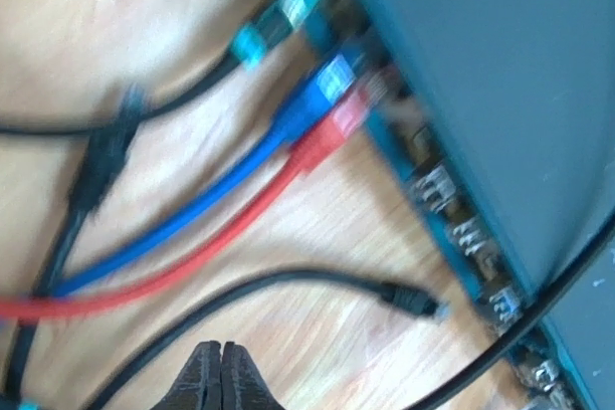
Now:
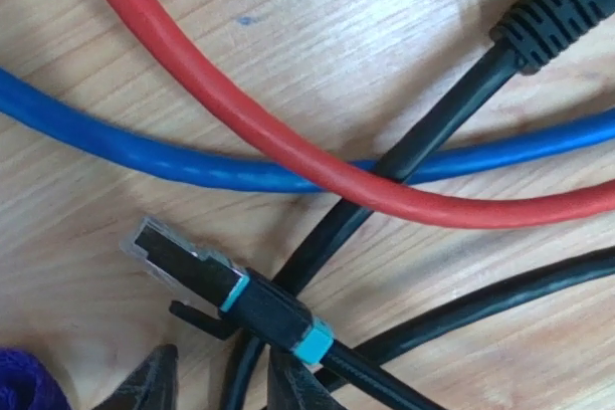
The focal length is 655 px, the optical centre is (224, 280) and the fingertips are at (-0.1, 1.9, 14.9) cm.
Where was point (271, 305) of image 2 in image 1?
out of view
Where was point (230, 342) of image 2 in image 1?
out of view
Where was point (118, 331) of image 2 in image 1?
out of view
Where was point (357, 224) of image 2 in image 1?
[33, 332]
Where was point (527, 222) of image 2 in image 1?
[155, 290]
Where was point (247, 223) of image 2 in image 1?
out of view
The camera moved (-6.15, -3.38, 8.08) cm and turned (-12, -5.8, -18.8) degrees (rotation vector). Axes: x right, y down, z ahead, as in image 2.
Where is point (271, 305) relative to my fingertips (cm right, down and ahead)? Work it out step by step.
Match in image 1: out of view, so can't triangulate
Depth by eye: about 13.2 cm
Right of the camera = (x - centre x) * depth / focal length = (271 - 224) * 13.2 / 655 = 0.9 cm
Down from the camera = (y - centre y) * depth / focal length = (305 - 280) * 13.2 / 655 = 0.5 cm
Offset = (right, down, depth) - fingertips = (0.9, 0.5, 13.2) - (-0.1, 1.9, 14.9) = (1.0, -1.4, -1.7) cm
Would closing now pinch that exact spot? no
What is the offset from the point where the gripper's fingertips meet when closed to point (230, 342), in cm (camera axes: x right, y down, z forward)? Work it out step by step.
Match in image 1: out of view, so can't triangulate
Depth by eye: about 15.5 cm
Right of the camera = (x - centre x) * depth / focal length = (230 - 224) * 15.5 / 655 = 0.1 cm
Down from the camera = (y - centre y) * depth / focal length = (342 - 280) * 15.5 / 655 = 1.5 cm
Offset = (right, down, depth) - fingertips = (0.1, 1.5, 15.5) - (-0.1, 1.9, 14.9) = (0.2, -0.4, 0.6) cm
Would closing now pinch that exact spot? maybe
